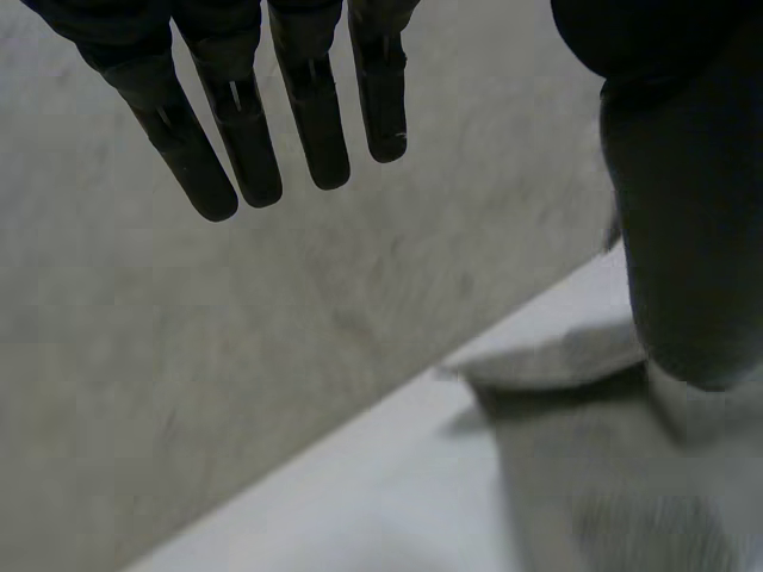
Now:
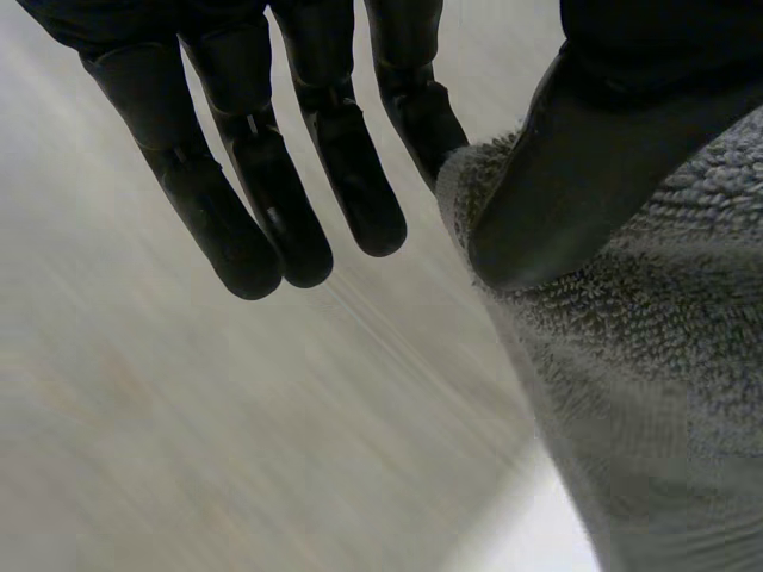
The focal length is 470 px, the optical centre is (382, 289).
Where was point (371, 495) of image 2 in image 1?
[195, 357]
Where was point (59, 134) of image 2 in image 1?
out of view
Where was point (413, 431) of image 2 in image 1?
[258, 314]
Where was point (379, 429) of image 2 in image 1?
[226, 300]
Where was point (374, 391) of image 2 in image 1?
[235, 264]
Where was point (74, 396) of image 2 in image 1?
out of view
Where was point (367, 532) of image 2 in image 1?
[179, 388]
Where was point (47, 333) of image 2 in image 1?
out of view
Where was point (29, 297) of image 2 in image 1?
out of view
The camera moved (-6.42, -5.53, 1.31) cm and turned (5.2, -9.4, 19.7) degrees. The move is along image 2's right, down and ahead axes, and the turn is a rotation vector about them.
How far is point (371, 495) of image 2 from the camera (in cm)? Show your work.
In image 1: (195, 357)
Lens distortion: small
Without the rotation = (195, 357) rotated by (-5.2, 9.4, -19.7) degrees = (315, 442)
Parallax in x = 315 - 371 = -56 px
Pixels from centre = 315 - 382 = -67 px
Depth = (focal length · move right - pixels from centre · move ahead) / parallax = (470 · (-6.42) - (-67) · 1.31) / (-56) = (-3017.4 - (-87.77)) / (-56) = -2929.63 / (-56) = 52.3 cm
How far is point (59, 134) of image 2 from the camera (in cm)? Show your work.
In image 1: out of view, so can't triangulate
Estimated depth ≈ 57.1 cm
